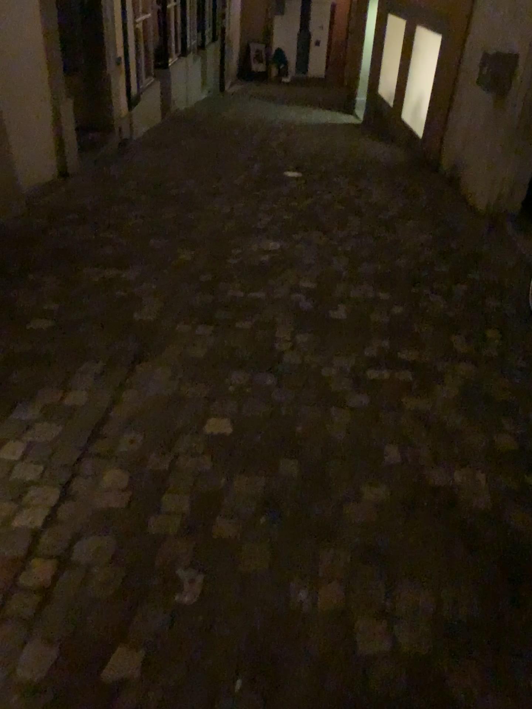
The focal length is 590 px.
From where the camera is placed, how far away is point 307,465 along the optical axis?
1.87m

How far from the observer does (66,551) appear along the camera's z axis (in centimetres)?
154

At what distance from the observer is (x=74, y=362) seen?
236cm

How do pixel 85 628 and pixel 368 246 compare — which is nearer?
pixel 85 628

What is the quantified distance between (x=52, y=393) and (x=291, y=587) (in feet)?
3.86

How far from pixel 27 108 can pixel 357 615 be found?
390cm

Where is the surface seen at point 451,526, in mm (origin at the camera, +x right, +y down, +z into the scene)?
(526, 506, 1667)

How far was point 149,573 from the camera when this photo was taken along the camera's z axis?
1.49 meters

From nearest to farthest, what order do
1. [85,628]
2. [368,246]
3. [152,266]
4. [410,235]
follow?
[85,628] < [152,266] < [368,246] < [410,235]

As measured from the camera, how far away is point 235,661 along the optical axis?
1.28 m

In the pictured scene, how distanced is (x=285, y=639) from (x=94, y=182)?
14.0 feet

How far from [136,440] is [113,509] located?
32 cm

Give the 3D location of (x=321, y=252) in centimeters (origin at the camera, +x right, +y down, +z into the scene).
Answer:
(36, -60, 377)

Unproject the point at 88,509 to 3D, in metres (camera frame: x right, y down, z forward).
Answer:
(-0.50, 0.46, 1.67)

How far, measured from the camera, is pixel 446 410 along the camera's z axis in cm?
220

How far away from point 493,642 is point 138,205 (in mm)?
3779

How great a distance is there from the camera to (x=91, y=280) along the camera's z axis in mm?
3092

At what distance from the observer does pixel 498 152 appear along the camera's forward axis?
4.48m

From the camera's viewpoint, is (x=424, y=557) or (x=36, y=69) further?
(x=36, y=69)

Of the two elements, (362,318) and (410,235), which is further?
(410,235)

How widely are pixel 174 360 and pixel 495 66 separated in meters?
3.61

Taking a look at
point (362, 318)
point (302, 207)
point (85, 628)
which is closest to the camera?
point (85, 628)

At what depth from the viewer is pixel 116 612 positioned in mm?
1384
